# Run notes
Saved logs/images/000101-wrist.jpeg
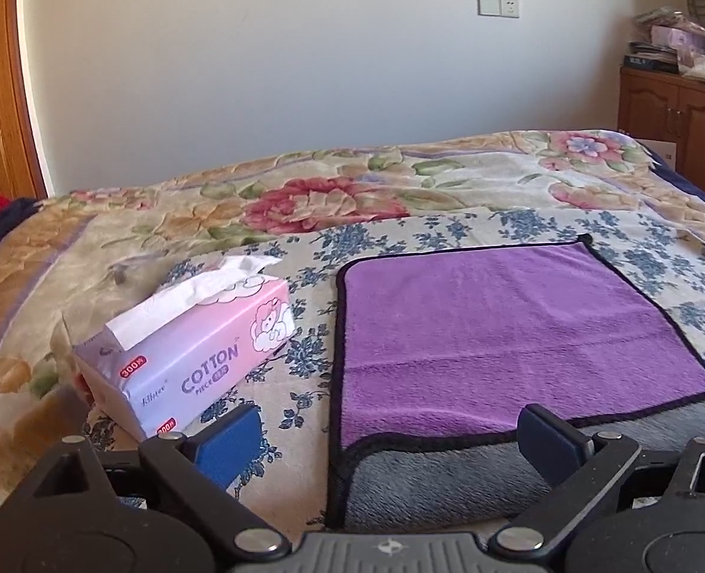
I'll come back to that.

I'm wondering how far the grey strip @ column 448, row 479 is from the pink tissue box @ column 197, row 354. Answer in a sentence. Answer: Taking depth into account, the pink tissue box @ column 197, row 354 and the grey strip @ column 448, row 479 are 17.6cm apart.
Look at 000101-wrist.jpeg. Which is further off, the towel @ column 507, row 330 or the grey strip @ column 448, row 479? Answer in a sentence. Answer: Of the towel @ column 507, row 330 and the grey strip @ column 448, row 479, the one sitting further away is the towel.
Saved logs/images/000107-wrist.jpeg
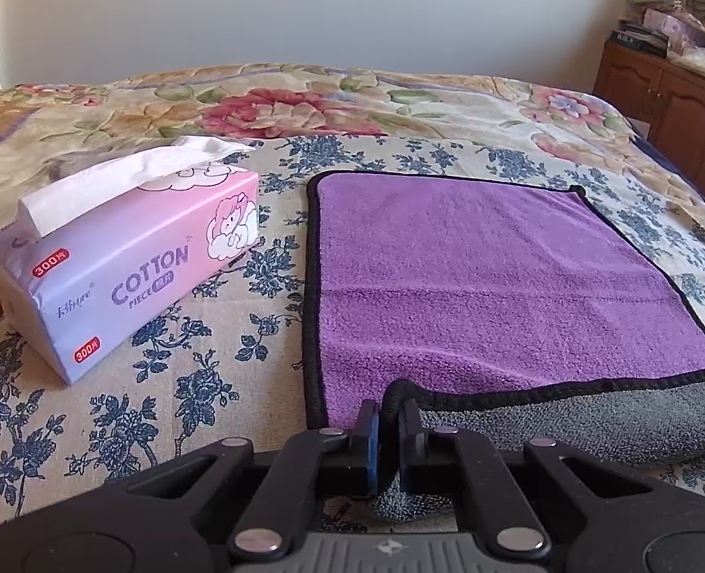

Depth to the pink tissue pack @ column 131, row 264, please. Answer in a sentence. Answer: The pink tissue pack @ column 131, row 264 is at a depth of 19.9cm.
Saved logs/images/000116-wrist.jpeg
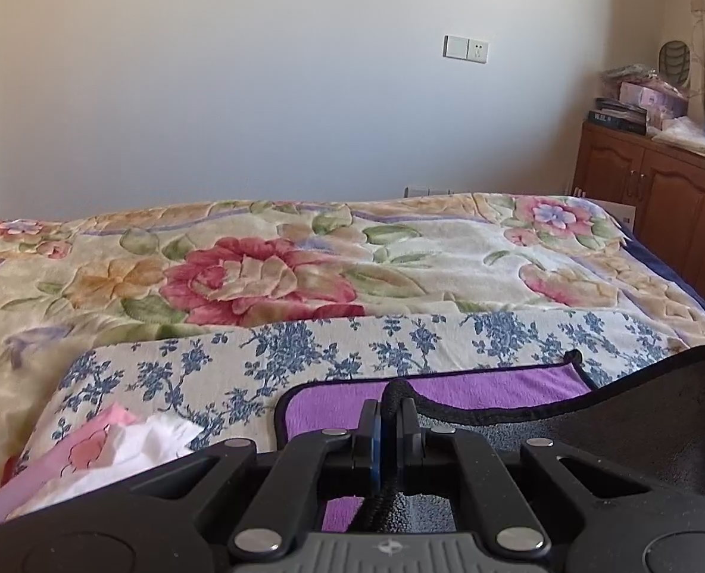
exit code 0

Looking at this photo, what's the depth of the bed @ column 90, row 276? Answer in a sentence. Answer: The bed @ column 90, row 276 appears at a camera distance of 57.8cm.
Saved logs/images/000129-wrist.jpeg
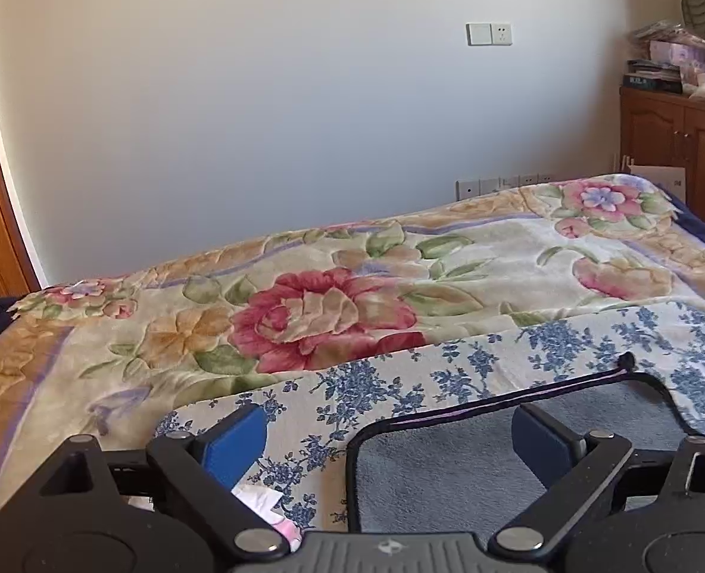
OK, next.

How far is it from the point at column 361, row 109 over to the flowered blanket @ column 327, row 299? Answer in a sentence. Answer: As the crow flies, the point at column 361, row 109 to the flowered blanket @ column 327, row 299 is 104.4cm.
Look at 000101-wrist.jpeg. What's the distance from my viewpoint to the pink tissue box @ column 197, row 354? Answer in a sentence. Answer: The camera is separated from the pink tissue box @ column 197, row 354 by 28.0cm.
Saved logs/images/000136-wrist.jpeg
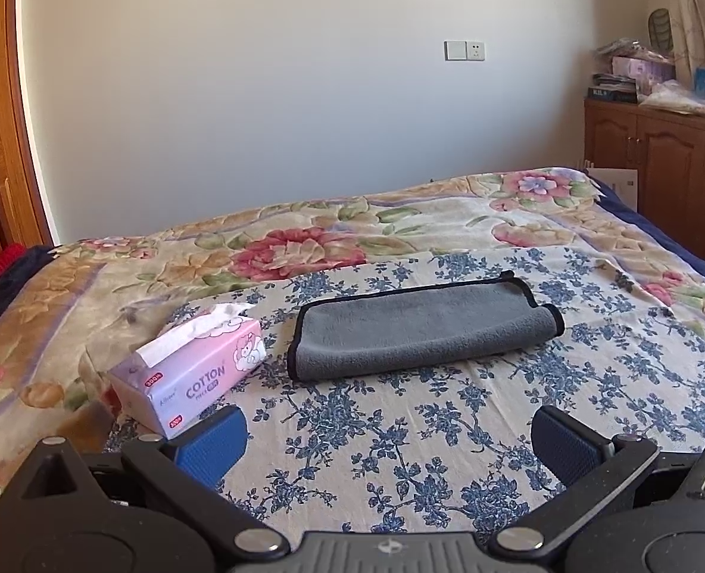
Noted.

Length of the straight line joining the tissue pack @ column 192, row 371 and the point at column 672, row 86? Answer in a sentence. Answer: In the real scene, the tissue pack @ column 192, row 371 and the point at column 672, row 86 are separated by 186.0cm, point to point.
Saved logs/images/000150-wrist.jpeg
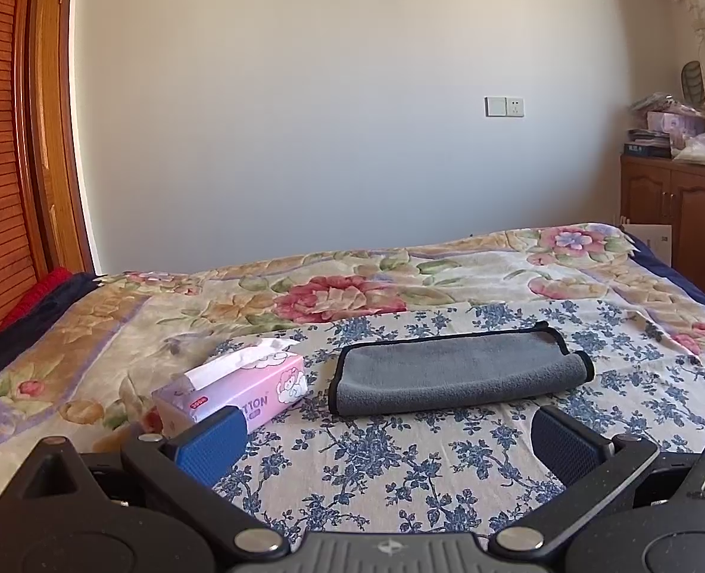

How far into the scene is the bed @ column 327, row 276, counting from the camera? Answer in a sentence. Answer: From the viewpoint of this photo, the bed @ column 327, row 276 is 103.9cm away.
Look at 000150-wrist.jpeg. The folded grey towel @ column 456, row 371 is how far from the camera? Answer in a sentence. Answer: The distance between the lens and the folded grey towel @ column 456, row 371 is 52.3cm.
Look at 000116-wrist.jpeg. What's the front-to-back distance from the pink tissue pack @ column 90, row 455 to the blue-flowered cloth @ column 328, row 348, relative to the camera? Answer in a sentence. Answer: How much farther the blue-flowered cloth @ column 328, row 348 is than the pink tissue pack @ column 90, row 455 from the camera: 23.8cm.
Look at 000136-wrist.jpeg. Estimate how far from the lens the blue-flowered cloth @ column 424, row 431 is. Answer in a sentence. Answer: The distance from the camera to the blue-flowered cloth @ column 424, row 431 is 36.9cm.
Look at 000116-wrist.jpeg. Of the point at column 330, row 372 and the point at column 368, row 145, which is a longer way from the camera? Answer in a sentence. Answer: In terms of distance to the camera, between the point at column 330, row 372 and the point at column 368, row 145 the larger belongs to the point at column 368, row 145.
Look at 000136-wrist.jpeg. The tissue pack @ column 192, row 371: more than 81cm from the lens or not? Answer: Nope
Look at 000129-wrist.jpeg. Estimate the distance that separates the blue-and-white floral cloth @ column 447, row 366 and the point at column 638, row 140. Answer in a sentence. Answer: From the blue-and-white floral cloth @ column 447, row 366 to the point at column 638, row 140 it is 161.3cm.
